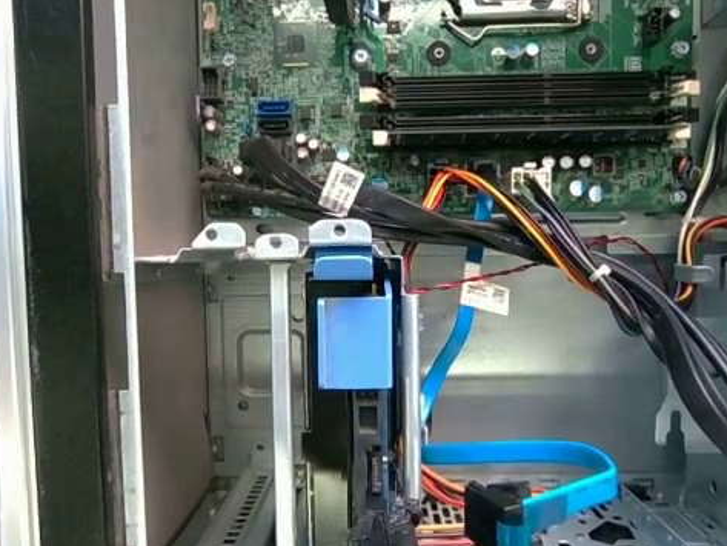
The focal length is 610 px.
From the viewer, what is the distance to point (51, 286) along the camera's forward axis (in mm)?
154

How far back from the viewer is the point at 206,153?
30.8 centimetres

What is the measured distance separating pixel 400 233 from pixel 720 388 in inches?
5.26

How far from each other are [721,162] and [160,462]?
0.972 ft

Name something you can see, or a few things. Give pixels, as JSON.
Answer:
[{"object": "blue ribbon cable", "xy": [590, 491]}]

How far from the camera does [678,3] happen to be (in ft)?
1.005

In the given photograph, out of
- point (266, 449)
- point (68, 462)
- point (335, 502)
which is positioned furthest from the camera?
point (266, 449)

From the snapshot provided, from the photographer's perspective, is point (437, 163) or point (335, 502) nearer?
point (335, 502)

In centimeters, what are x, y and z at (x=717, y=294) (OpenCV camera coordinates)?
(15.5, 1.0, 27.1)

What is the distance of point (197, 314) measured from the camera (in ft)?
1.017

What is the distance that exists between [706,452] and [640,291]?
0.357 feet

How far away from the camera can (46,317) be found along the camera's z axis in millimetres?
154

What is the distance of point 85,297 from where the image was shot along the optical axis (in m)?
0.155

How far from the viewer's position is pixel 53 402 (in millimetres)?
155

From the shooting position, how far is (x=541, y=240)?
25.6cm

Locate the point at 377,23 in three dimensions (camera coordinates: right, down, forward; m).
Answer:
(0.007, -0.122, 0.305)

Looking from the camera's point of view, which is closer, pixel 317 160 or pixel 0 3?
pixel 317 160

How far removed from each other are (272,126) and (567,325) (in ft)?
0.608
